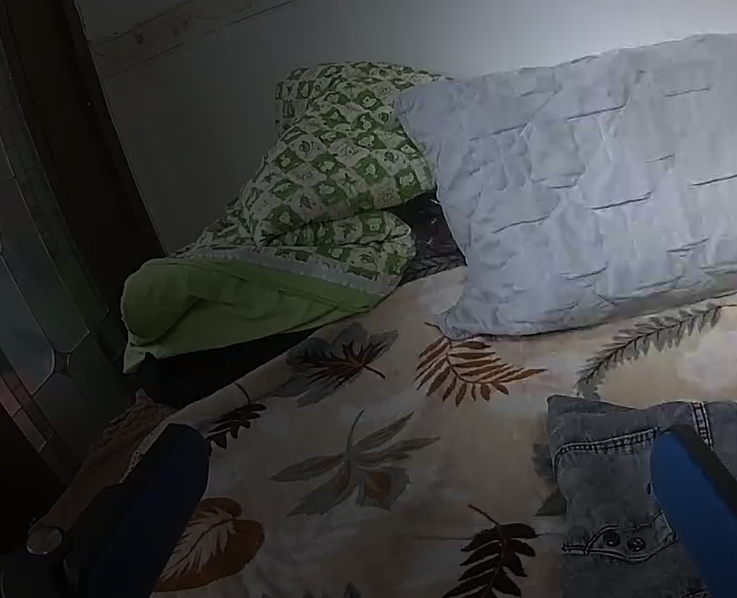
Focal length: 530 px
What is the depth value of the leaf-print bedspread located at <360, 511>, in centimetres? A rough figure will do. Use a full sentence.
Along the camera's viewing axis, the leaf-print bedspread located at <360, 511> is 46 cm out.

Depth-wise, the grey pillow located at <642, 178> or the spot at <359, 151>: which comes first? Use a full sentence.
Of the two, the grey pillow located at <642, 178> and the spot at <359, 151>, the one nearest the camera is the grey pillow located at <642, 178>.

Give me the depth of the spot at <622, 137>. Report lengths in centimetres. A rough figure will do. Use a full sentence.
The camera is separated from the spot at <622, 137> by 60 cm.

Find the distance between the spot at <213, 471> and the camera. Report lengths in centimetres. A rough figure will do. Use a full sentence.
The range from the camera to the spot at <213, 471> is 57 cm.

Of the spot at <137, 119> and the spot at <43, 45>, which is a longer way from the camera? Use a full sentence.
Of the spot at <137, 119> and the spot at <43, 45>, the camera is farther from the spot at <137, 119>.

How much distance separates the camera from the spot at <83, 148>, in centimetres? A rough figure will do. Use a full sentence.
Seen from the camera, the spot at <83, 148> lies at a depth of 103 cm.

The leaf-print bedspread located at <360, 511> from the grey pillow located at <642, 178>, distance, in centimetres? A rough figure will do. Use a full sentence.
The Euclidean distance from the leaf-print bedspread located at <360, 511> to the grey pillow located at <642, 178> measures 52 cm.

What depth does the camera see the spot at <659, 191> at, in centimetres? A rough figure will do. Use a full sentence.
Looking through the camera, the spot at <659, 191> is about 58 cm away.

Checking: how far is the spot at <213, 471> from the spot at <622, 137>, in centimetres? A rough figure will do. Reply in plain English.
Straight-line distance, the spot at <213, 471> to the spot at <622, 137>: 66 cm.

